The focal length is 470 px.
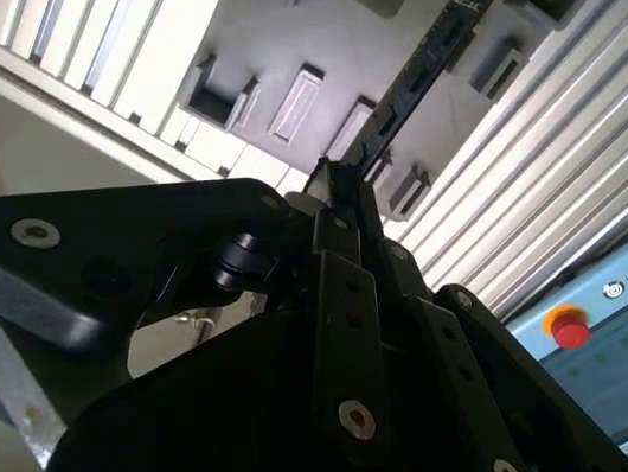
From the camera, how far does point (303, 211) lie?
125 millimetres

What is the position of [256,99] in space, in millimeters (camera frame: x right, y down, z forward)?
(-43, -102, 345)

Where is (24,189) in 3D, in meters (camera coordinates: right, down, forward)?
(-0.250, -0.041, 0.406)

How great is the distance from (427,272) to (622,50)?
0.229 m

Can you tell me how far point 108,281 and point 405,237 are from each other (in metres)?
0.356

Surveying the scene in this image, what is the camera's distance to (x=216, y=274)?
0.108 metres

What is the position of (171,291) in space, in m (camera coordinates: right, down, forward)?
(-0.029, 0.011, 0.097)

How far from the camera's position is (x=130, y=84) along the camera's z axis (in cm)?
35.2

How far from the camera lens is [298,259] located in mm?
112

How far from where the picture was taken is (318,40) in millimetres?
323

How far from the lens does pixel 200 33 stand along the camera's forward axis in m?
0.331

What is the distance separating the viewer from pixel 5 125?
0.376 meters

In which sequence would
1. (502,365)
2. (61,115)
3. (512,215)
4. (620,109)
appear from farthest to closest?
(512,215), (61,115), (620,109), (502,365)

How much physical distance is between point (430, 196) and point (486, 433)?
1.091 feet

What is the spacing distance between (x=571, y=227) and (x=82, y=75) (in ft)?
1.362

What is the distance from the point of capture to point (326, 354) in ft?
0.237

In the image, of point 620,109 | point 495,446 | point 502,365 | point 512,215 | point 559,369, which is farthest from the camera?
point 559,369

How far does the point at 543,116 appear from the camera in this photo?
34.9cm

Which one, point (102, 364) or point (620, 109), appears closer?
point (102, 364)

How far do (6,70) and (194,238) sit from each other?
361mm

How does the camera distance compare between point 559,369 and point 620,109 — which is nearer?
point 620,109

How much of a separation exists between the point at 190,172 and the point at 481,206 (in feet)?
0.806

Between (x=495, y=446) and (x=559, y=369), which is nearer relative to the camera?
(x=495, y=446)
